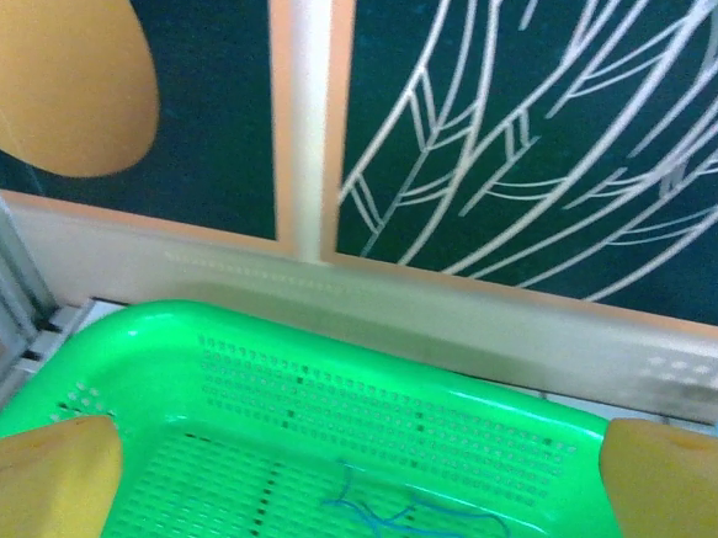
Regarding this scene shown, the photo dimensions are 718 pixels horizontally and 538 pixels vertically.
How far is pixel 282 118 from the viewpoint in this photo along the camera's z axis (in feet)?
0.904

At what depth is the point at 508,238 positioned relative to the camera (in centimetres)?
30.6

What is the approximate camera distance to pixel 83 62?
0.892 ft

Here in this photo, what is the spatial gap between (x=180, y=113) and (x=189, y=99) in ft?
0.041

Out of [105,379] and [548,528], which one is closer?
[105,379]

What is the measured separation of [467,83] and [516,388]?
0.879 ft

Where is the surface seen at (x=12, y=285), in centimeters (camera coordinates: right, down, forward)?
(-29.4, 1.4, 40.6)

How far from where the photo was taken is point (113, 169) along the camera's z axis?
32.5cm

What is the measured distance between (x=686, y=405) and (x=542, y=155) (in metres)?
0.266

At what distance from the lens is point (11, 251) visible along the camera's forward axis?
0.392 m

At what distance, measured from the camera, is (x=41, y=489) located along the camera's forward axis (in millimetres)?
72

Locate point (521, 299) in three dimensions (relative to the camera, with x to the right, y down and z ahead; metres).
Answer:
(0.113, 0.021, 0.341)

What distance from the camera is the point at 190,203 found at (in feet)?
1.098

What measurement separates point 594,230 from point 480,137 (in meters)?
0.093

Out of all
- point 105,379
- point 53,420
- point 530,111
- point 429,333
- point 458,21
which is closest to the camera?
point 458,21

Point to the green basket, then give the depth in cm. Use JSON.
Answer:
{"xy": [330, 361], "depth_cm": 30.1}

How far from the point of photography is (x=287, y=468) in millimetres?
340
